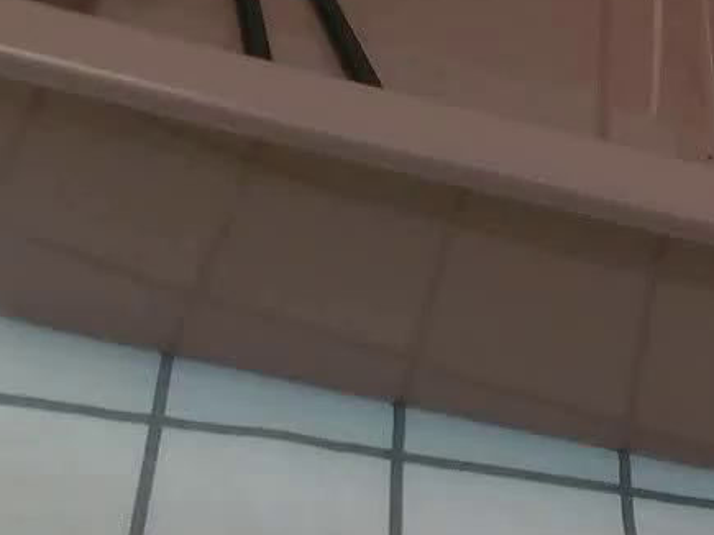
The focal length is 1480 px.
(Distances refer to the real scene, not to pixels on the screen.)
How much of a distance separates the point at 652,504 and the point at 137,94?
0.14 m

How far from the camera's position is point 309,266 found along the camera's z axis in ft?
0.84

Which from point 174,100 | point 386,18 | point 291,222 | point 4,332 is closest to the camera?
point 174,100

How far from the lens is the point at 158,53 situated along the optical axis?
0.22 meters

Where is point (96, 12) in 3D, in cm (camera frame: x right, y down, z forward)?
(-6.4, -6.2, 37.2)

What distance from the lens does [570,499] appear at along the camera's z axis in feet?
0.93

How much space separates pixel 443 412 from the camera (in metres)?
0.29

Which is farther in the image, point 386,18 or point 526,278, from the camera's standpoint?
point 386,18

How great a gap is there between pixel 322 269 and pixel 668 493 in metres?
0.09

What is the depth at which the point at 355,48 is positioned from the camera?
38.0 centimetres

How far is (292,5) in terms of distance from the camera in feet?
1.28

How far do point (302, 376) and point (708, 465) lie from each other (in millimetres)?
84

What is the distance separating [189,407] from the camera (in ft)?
0.93

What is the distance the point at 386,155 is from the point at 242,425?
85 mm

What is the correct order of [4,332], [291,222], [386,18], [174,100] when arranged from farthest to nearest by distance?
[386,18]
[4,332]
[291,222]
[174,100]

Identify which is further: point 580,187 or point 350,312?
point 350,312

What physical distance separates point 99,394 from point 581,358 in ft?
0.30

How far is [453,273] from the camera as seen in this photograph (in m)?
0.25

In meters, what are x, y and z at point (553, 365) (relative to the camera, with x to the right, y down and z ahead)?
(0.036, 0.018, 0.271)

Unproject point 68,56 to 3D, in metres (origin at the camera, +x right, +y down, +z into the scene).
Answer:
(-0.041, -0.030, 0.214)

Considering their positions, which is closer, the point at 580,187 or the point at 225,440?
the point at 580,187

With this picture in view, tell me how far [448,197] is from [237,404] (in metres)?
0.07

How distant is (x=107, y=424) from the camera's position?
27.6 centimetres
